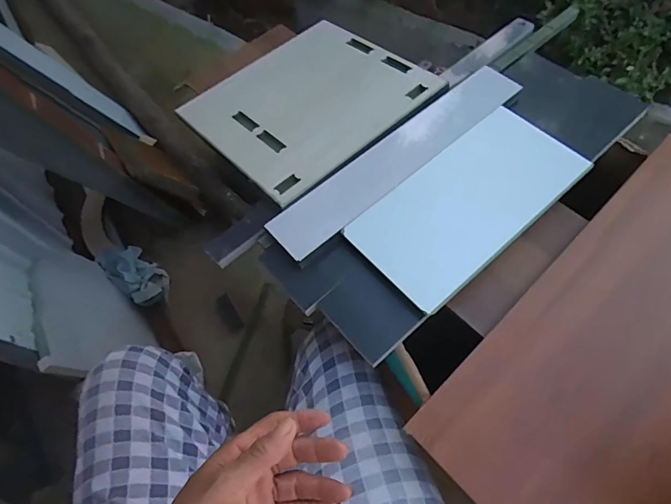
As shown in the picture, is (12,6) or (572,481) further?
(12,6)

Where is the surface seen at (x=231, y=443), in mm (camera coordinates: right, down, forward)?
(-73, 137, 306)

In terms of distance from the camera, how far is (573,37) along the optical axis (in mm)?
1275

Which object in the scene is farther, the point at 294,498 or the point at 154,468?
the point at 154,468

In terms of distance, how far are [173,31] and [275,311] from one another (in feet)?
3.56

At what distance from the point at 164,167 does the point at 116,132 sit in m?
0.18

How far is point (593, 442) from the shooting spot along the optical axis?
39.1cm

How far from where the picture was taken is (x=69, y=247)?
3.614ft

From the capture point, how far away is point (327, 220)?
50.9 centimetres

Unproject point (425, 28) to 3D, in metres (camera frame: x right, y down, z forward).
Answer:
(0.376, -0.926, 1.720)

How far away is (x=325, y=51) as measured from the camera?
2.300 feet

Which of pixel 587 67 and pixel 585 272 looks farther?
pixel 587 67

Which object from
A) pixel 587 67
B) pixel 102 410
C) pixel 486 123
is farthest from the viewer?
pixel 587 67

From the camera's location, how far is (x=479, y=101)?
22.98 inches

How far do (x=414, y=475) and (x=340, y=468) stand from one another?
74mm

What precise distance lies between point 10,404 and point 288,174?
0.89 m

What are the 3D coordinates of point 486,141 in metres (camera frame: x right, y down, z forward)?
(0.203, -0.148, 0.551)

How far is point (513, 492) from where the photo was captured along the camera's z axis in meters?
0.38

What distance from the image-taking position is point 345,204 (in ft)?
1.71

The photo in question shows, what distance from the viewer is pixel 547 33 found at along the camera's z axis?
2.221 ft

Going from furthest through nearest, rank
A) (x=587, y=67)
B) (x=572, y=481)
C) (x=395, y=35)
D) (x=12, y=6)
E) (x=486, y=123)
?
(x=12, y=6)
(x=395, y=35)
(x=587, y=67)
(x=486, y=123)
(x=572, y=481)

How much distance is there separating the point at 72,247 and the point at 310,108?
2.685ft

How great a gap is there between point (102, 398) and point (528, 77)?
72.2 centimetres
